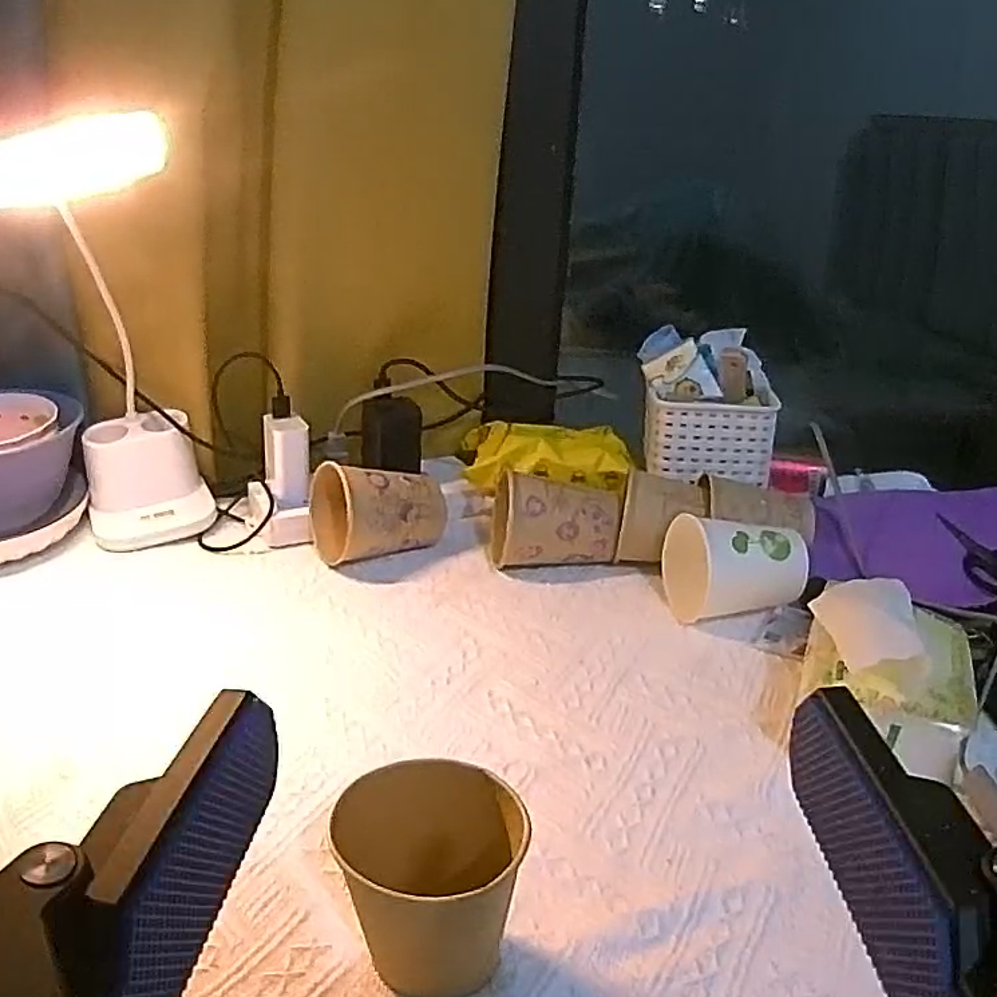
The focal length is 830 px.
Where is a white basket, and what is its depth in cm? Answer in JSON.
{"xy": [689, 442], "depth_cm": 62.2}
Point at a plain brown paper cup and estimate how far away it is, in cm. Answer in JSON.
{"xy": [428, 841], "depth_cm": 29.4}
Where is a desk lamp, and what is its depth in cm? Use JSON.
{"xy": [139, 461], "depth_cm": 59.5}
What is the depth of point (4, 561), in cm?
51.0
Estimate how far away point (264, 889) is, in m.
0.311
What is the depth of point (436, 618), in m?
0.529
